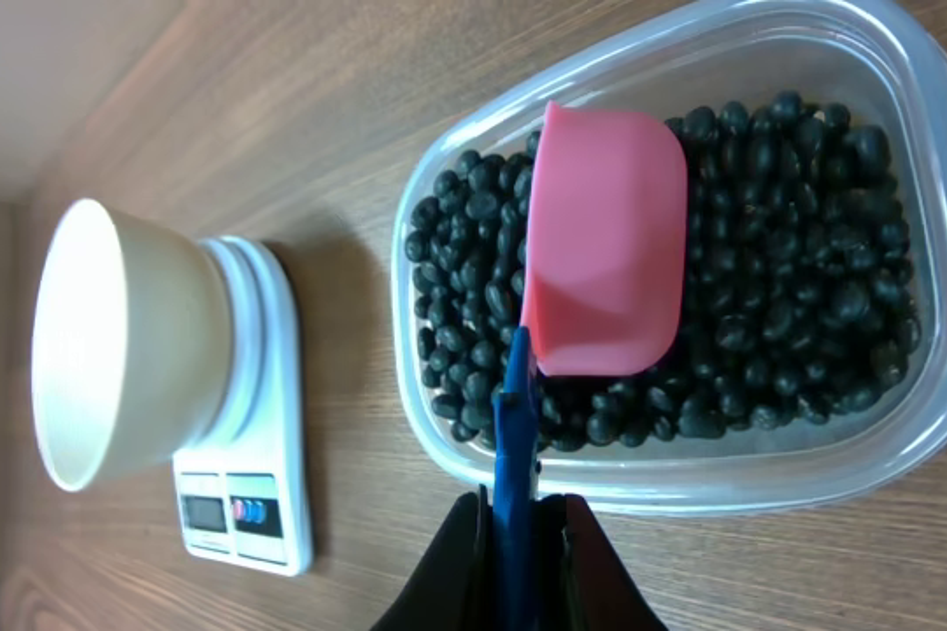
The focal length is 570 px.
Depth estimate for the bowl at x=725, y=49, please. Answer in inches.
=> 5.4in.
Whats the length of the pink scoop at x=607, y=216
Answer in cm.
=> 6.7cm.
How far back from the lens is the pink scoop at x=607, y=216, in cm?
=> 13.6cm.
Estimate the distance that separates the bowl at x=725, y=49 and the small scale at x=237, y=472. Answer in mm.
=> 366mm.
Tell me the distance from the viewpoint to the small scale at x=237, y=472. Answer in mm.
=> 364mm.
